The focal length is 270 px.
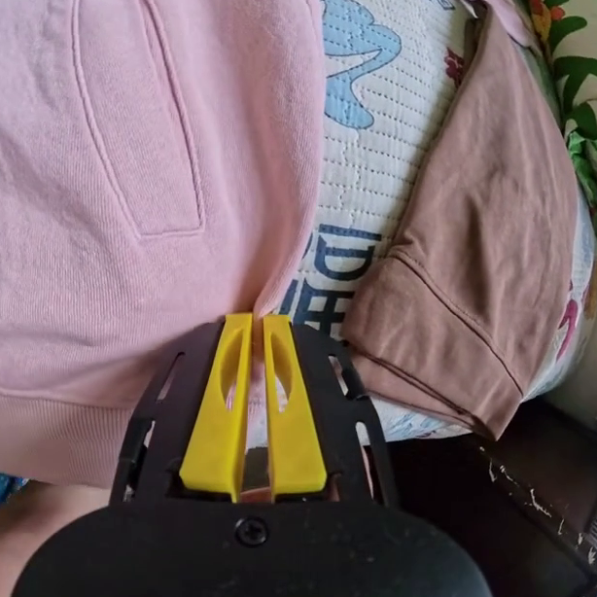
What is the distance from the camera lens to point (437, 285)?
0.240 metres

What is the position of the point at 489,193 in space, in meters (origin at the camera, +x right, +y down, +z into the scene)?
(0.200, -0.110, 0.242)

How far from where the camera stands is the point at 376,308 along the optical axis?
215 mm

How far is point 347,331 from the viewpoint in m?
0.219

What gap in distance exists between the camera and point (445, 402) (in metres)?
0.301

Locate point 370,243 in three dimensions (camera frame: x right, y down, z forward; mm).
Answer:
(61, -46, 226)

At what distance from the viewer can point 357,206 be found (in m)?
0.212

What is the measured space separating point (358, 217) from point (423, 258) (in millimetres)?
64

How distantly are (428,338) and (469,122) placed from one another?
0.216 meters

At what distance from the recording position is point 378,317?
216 millimetres

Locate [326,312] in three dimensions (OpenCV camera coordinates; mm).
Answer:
(23, 11, 227)

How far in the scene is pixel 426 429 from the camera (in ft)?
1.143

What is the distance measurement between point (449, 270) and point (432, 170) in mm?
94

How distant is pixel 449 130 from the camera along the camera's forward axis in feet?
0.695

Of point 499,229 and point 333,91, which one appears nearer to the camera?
point 333,91

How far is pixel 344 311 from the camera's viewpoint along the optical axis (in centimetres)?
23.2

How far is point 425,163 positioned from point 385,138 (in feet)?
0.138

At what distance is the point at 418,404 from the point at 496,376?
117 mm

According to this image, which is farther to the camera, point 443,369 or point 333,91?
point 443,369
